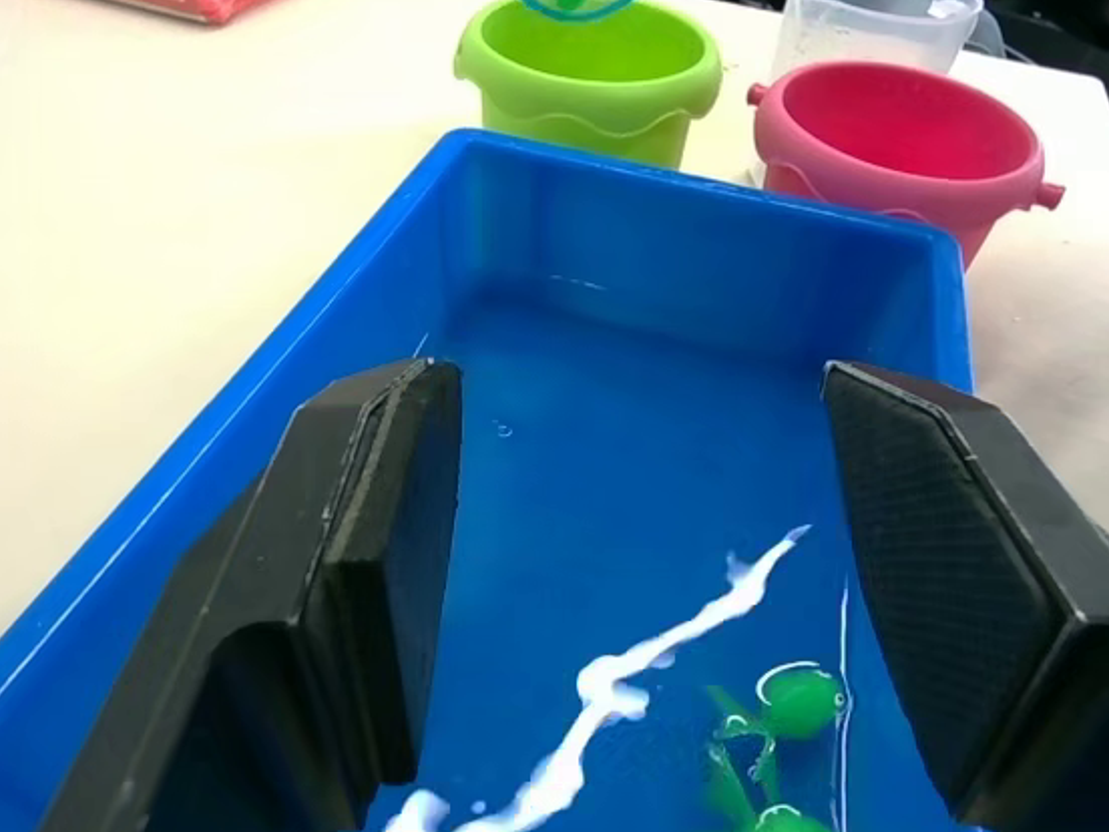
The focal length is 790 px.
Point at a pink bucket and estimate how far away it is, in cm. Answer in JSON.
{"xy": [860, 117], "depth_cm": 37.0}
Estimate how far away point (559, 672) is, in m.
0.210
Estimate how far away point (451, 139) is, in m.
0.291
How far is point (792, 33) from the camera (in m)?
0.395
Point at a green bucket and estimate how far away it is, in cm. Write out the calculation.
Location: (615, 85)
Edges: (460, 44), (715, 97)
Apparent size = √((715 - 460)² + (97 - 44)²) = 260 px
Actual size ≈ 11.1 cm
Distance = focal length × actual size / apparent size = 790 × 11.1 / 260 = 33.7 cm
